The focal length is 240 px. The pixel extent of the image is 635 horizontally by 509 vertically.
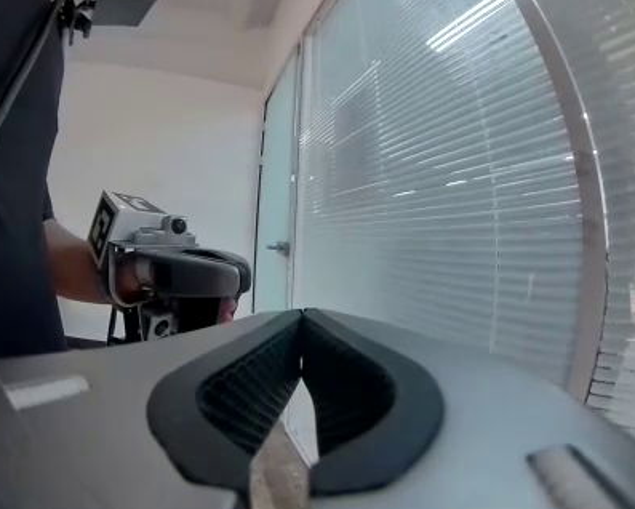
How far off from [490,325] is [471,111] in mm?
416

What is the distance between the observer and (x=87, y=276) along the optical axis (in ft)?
0.684

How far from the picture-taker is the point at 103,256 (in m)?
0.194

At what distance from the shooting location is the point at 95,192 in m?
1.361

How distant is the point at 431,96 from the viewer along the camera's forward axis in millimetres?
472

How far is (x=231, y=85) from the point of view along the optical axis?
1689 millimetres

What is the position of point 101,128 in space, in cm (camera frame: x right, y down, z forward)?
(-169.2, -87.5, 130.6)

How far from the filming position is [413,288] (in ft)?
1.872

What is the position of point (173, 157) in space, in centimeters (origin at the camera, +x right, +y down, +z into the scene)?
(-111.3, -69.8, 157.7)

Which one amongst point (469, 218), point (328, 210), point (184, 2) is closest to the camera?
point (469, 218)

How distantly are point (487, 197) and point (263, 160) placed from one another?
1.679 meters

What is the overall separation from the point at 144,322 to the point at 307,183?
36.51 inches

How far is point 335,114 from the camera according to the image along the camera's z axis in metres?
0.842

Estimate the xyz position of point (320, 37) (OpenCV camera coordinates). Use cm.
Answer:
(3.2, -109.6, 92.9)

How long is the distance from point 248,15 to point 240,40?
0.306 m

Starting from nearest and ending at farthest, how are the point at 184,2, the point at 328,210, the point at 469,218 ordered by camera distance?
the point at 469,218 < the point at 328,210 < the point at 184,2

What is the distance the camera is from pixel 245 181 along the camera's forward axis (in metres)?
1.825

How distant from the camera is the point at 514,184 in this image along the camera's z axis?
350mm

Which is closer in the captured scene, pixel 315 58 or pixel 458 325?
pixel 458 325

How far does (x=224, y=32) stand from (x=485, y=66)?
245.3 cm

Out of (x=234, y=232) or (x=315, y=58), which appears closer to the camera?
(x=315, y=58)

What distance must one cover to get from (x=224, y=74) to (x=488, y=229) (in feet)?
7.445

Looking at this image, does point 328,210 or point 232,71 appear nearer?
point 328,210
